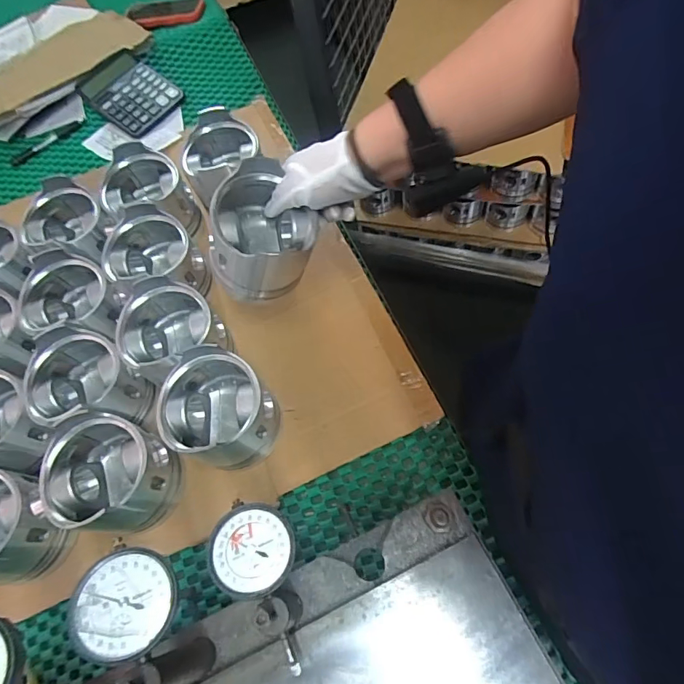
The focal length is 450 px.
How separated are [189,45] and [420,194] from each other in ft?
2.327

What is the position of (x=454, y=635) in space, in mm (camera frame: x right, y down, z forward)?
(75, 195, 301)

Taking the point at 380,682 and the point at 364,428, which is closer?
the point at 380,682

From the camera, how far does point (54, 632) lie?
465 mm

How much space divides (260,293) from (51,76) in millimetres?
801

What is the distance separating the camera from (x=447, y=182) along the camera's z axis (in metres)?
0.432

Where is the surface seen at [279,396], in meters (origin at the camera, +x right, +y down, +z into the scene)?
(-0.073, 0.064, 0.531)

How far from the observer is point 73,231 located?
63.5 cm

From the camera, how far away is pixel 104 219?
58.9cm

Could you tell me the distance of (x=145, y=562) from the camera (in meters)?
0.266

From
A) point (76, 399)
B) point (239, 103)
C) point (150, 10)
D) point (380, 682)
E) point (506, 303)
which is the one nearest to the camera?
point (380, 682)

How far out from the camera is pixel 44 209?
597 mm

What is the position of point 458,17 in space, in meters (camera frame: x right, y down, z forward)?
(0.343, -0.953, 1.333)

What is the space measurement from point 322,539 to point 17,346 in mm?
418

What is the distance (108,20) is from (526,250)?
1089 millimetres

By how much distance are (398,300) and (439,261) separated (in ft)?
1.179

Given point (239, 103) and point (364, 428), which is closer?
point (364, 428)

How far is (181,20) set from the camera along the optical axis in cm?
93.3

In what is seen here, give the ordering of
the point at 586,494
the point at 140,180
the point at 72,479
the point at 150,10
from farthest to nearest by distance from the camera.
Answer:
the point at 150,10
the point at 140,180
the point at 72,479
the point at 586,494

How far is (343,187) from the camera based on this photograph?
42.2 centimetres

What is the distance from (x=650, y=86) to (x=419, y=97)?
0.217 metres

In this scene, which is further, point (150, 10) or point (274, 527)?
point (150, 10)

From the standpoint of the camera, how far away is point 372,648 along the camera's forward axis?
30.2 centimetres
